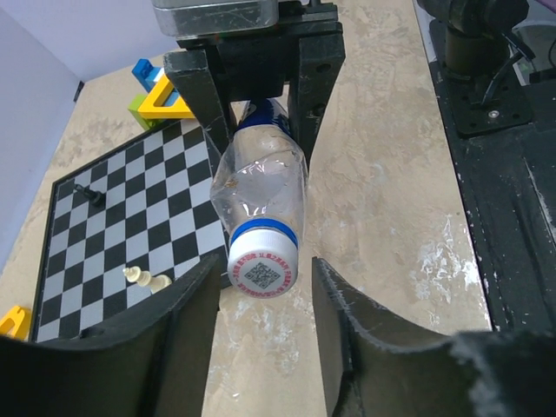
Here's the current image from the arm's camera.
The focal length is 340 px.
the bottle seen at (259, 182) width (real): 0.049 m
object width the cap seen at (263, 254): 0.028 m
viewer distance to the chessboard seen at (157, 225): 0.450 m
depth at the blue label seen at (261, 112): 0.221 m
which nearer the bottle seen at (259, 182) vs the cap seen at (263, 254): The cap
